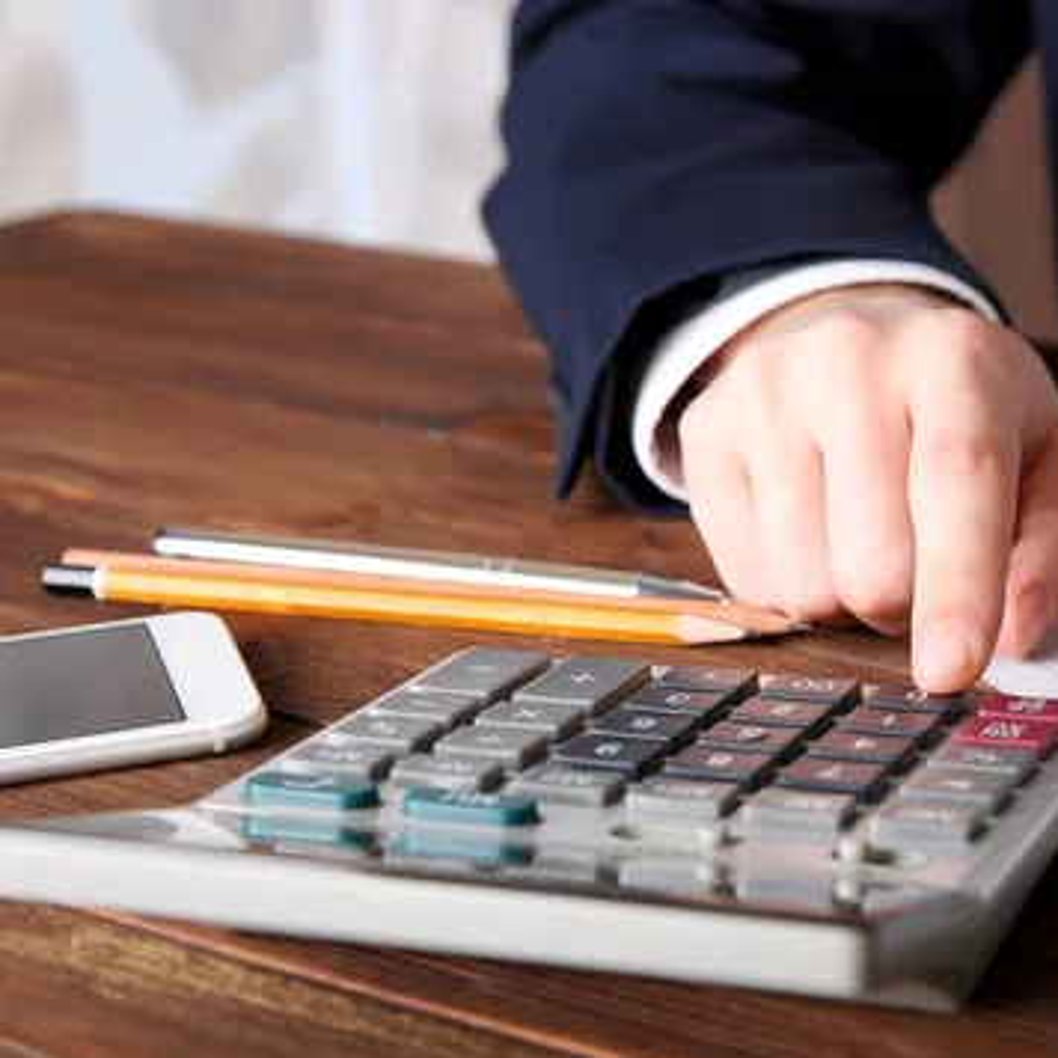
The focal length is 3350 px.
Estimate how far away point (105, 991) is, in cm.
54.2
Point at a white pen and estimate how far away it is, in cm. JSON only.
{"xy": [423, 566], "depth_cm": 70.3}
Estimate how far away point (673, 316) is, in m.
0.797
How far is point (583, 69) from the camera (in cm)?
92.3
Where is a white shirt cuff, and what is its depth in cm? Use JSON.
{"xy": [741, 316], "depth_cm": 77.8}
